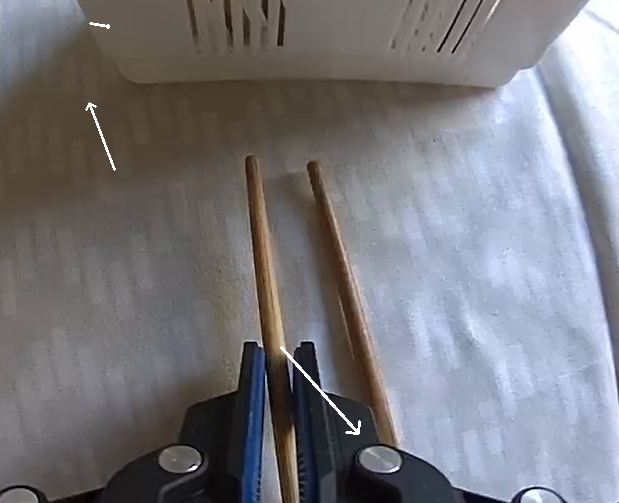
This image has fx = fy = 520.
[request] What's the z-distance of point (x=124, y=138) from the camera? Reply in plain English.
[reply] I'd say 0.146 metres.
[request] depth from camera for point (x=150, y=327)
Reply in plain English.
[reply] Roughly 0.135 metres.
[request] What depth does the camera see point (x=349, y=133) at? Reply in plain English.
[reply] Estimated at 0.153 metres.
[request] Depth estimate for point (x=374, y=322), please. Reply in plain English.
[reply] Around 0.141 metres.
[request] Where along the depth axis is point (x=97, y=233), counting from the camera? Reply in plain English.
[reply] Around 0.139 metres.
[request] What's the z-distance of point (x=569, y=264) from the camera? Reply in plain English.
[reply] 0.150 metres from the camera.
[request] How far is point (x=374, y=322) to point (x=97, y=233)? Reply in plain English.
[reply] Straight line: 0.082 metres.
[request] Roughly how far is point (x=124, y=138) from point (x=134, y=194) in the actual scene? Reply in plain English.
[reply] I get 0.019 metres.
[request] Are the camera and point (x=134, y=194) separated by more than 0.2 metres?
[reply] no
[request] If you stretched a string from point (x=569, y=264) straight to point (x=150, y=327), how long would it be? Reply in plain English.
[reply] 0.128 metres or so.
